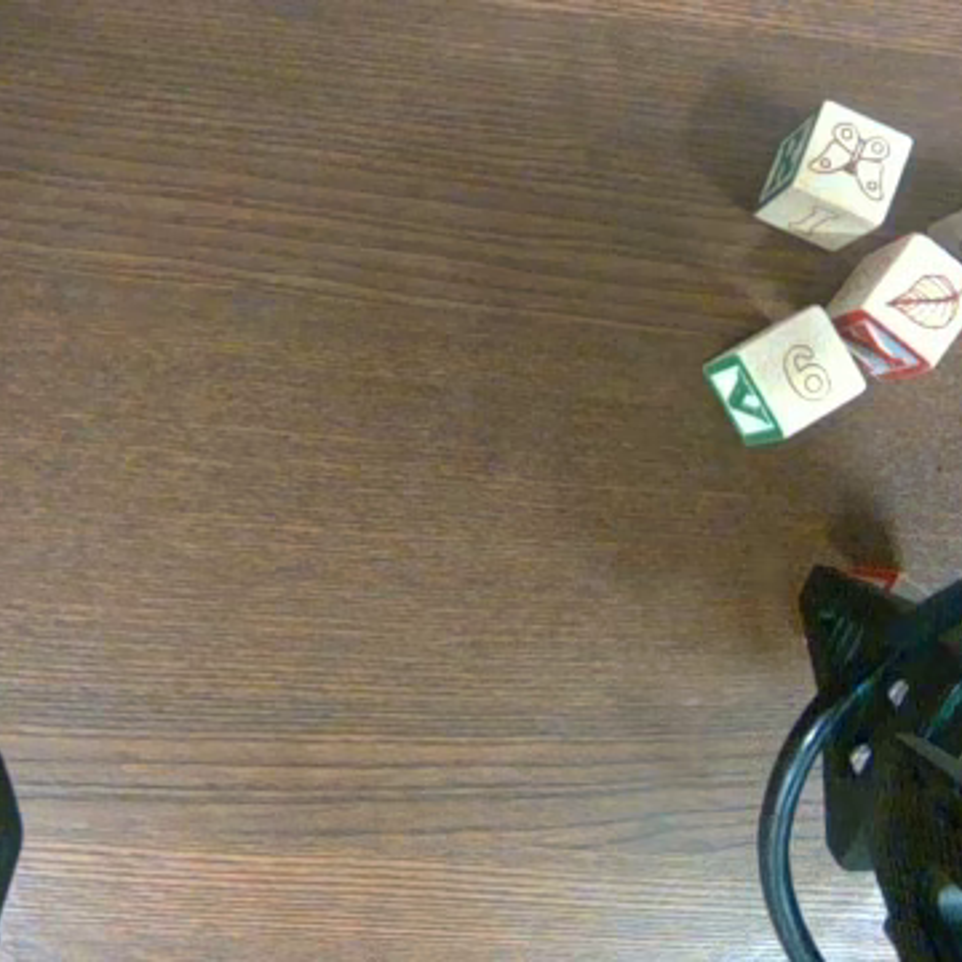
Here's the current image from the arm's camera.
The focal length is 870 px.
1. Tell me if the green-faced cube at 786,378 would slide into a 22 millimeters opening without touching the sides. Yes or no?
No.
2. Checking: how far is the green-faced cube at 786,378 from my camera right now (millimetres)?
257
